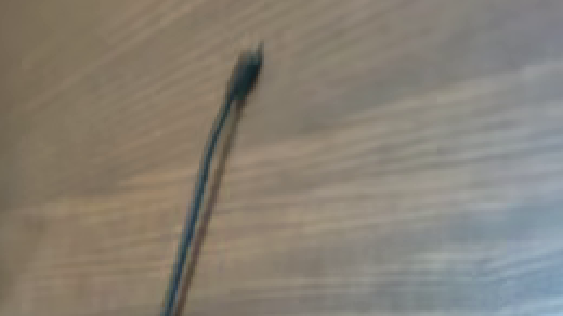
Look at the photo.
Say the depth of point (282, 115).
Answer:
Depth: 35.0 cm.
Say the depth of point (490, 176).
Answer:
Depth: 29.0 cm.
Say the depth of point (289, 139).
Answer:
Depth: 34.4 cm.
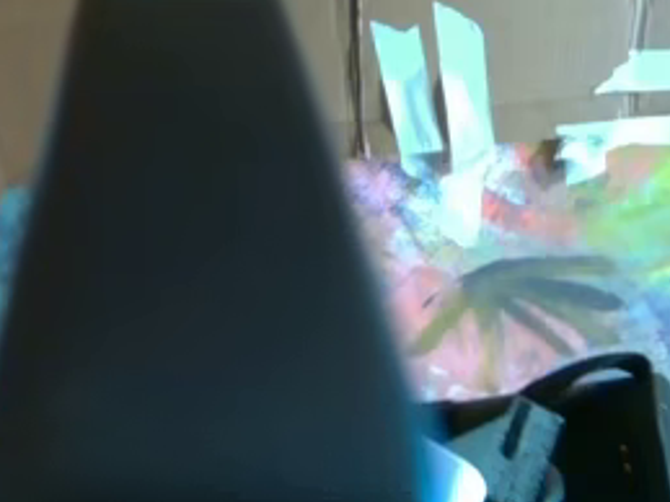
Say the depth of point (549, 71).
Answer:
Depth: 96.3 cm.
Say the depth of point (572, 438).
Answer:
Depth: 26.1 cm.
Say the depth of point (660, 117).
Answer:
Depth: 101.2 cm.
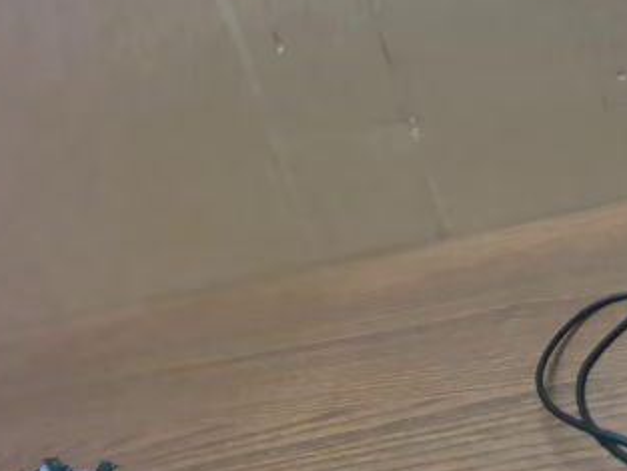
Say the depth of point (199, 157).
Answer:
Depth: 71.5 cm.
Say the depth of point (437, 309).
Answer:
Depth: 52.6 cm.
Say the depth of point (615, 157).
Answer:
Depth: 56.1 cm.
